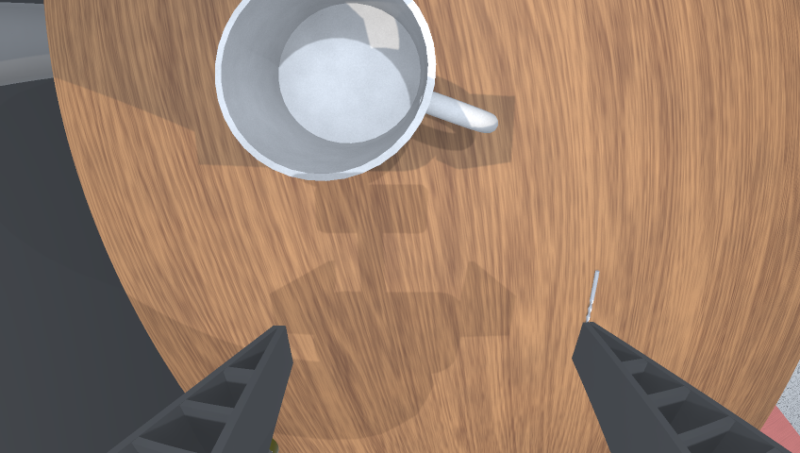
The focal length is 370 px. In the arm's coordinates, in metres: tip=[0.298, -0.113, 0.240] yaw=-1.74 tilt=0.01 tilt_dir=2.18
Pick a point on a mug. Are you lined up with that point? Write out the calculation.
Mug: at (331, 83)
Where the gripper would land: (420, 189)
Gap right in the image ≈ -0.053 m
Gap up in the image ≈ 0.065 m
Image right, in the arm's axes = (cos(yaw), sin(yaw)) = (cos(-1.74), sin(-1.74)) = (-0.168, -0.986)
Image up, in the arm's axes = (-sin(yaw), cos(yaw)) = (0.986, -0.168)
Move = gap right × image right + gap up × image up = -0.053 × (-0.168, -0.986) + 0.065 × (0.986, -0.168) = (0.073, 0.041) m
Goal = tip + move = (0.298, -0.113) + (0.073, 0.041) = (0.371, -0.072) m
Distance to move = √(0.073² + 0.041²) = 0.084 m
Lined up (within 0.02 m)? 0.084 ≥ 0.02, so no
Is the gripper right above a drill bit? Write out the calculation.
Drill bit: at (592, 294)
Where the gripper would land: (420, 189)
Gap right in the image ≈ 0.135 m
Gap up in the image ≈ -0.079 m
Image right, in the arm's axes = (cos(yaw), sin(yaw)) = (cos(-1.74), sin(-1.74)) = (-0.168, -0.986)
Image up, in the arm's axes = (-sin(yaw), cos(yaw)) = (0.986, -0.168)
Move = gap right × image right + gap up × image up = 0.135 × (-0.168, -0.986) + (-0.079) × (0.986, -0.168) = (-0.101, -0.120) m
Goal = tip + move = (0.298, -0.113) + (-0.101, -0.120) = (0.197, -0.233) m
Distance to move = √((-0.101)² + (-0.120)²) = 0.157 m
Lined up (within 0.02 m)? 0.157 ≥ 0.02, so no
